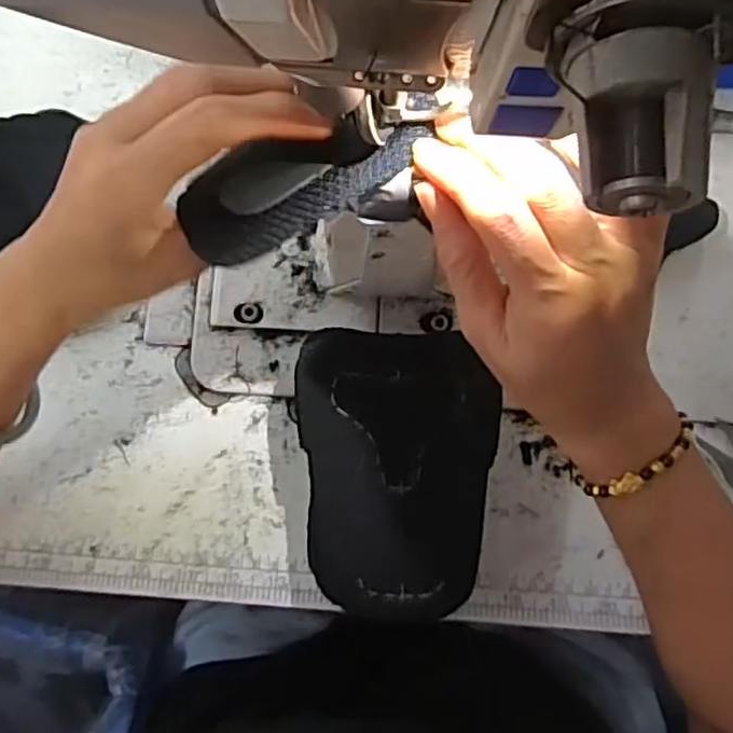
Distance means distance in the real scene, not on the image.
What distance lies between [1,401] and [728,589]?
32.2 cm

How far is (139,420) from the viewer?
40.8 centimetres

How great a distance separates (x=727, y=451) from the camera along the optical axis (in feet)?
1.327

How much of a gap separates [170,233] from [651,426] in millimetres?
203

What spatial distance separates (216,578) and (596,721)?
0.283 metres

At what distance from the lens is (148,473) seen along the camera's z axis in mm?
399

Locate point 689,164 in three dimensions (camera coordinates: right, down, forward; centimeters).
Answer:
(4.8, -3.0, 10.2)

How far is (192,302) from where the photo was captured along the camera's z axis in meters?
0.418

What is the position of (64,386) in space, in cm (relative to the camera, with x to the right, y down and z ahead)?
(-18.4, 1.2, 41.3)

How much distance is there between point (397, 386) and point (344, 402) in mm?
28

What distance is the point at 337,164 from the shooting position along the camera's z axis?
241 mm

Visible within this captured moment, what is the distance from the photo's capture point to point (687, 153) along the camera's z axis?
10.1 cm

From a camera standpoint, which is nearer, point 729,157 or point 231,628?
point 729,157

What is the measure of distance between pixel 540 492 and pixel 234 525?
6.90 inches

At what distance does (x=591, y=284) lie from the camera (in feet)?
0.741

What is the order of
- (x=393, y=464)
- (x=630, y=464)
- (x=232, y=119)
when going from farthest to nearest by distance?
(x=393, y=464)
(x=630, y=464)
(x=232, y=119)

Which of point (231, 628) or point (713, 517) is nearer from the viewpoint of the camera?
point (713, 517)

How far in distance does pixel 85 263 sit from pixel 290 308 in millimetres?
169

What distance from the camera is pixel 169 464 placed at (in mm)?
402

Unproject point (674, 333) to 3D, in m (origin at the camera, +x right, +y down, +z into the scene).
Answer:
(0.181, -0.020, 0.410)

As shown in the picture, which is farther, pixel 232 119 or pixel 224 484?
pixel 224 484

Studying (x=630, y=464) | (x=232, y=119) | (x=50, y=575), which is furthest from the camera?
(x=50, y=575)

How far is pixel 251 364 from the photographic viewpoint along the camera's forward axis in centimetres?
40.9
